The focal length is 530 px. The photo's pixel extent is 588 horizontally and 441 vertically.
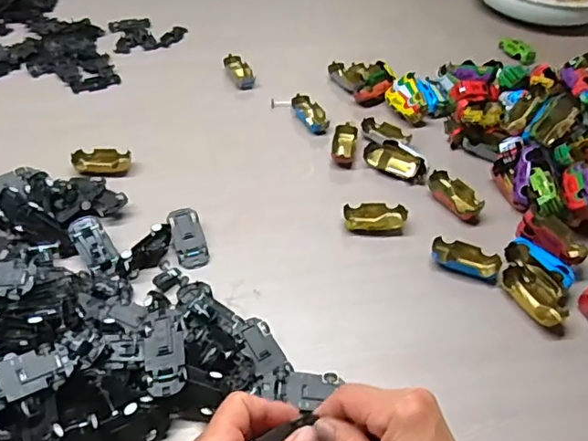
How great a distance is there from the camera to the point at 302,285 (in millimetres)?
491

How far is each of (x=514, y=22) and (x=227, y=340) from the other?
0.754m

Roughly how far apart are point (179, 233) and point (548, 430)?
1.173 ft

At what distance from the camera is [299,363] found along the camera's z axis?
42.5 centimetres

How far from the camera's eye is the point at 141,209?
0.552 meters

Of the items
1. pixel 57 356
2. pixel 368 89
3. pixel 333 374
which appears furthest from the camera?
pixel 368 89

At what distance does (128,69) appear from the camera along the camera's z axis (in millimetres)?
739

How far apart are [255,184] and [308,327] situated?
20.0 centimetres

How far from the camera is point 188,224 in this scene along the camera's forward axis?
51.7 centimetres

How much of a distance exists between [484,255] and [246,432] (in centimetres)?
30.2

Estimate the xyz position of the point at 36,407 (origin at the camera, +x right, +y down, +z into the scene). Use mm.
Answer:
(-172, 125, 351)

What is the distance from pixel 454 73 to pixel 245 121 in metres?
0.282

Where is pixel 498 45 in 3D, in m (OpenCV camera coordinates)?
(0.318, -0.272, 0.820)

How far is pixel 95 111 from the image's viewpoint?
667mm

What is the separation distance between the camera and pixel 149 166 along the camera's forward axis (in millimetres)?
599

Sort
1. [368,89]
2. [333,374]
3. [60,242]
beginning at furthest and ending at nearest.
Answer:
[368,89] > [60,242] > [333,374]

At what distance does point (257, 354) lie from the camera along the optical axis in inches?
16.76

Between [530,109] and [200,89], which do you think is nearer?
[530,109]

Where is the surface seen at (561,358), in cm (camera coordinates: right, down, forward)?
(22.4, 11.5, 44.5)

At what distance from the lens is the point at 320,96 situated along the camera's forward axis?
0.710 meters

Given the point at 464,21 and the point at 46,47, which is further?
the point at 464,21

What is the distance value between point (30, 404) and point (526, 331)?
39.6 cm

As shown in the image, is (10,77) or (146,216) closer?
(146,216)
